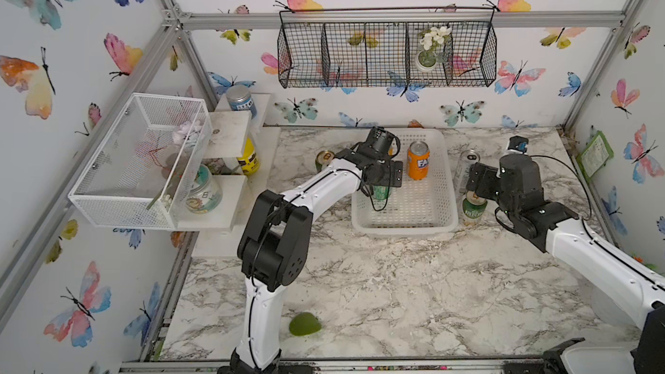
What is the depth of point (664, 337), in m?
0.408
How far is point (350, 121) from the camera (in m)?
1.246
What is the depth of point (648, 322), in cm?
42.5
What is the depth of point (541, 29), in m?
1.009
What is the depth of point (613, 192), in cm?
104.7
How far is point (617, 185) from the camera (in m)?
1.045
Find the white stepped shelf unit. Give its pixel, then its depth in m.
(257, 127), 1.021 m
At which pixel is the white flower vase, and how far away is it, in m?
(434, 42), 0.909 m
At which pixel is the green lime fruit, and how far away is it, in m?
(308, 321), 0.821 m
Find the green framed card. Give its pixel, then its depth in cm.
(598, 151), 110.3 cm
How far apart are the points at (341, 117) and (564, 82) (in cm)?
72.6
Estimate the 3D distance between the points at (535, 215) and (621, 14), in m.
0.694
